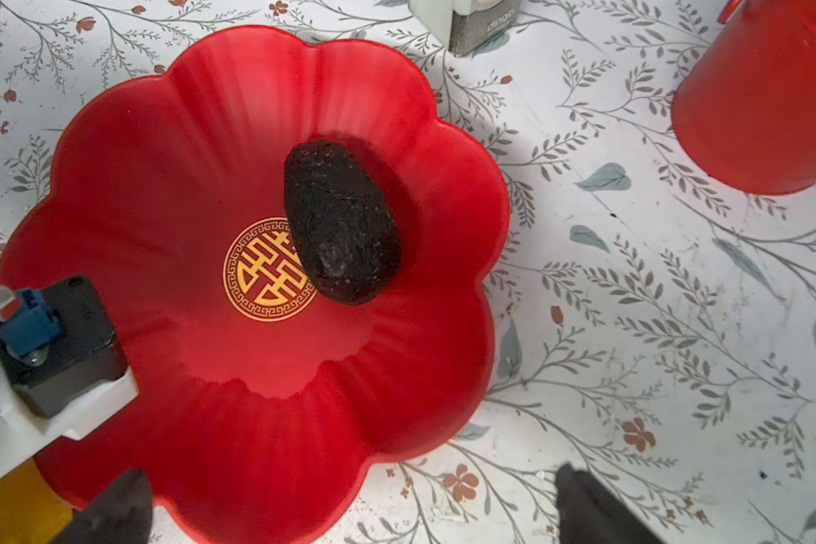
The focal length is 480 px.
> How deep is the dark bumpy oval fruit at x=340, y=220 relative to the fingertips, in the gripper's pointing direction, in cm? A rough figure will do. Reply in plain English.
The dark bumpy oval fruit at x=340, y=220 lies ahead of the gripper tips, along the gripper axis, by 15cm.
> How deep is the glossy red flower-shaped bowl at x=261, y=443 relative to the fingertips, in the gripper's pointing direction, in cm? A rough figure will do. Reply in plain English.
The glossy red flower-shaped bowl at x=261, y=443 lies ahead of the gripper tips, along the gripper axis, by 10cm.
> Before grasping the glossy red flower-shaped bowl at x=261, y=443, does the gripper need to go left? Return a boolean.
True
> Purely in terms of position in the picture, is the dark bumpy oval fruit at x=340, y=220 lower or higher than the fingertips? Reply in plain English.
The dark bumpy oval fruit at x=340, y=220 is higher in the picture.
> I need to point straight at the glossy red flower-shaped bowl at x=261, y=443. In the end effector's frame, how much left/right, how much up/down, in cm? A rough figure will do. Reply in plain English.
In the gripper's frame, pointing the fingers straight at the glossy red flower-shaped bowl at x=261, y=443 calls for a shift of 4cm to the left and 11cm down.
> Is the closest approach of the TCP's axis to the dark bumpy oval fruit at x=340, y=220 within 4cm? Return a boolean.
True
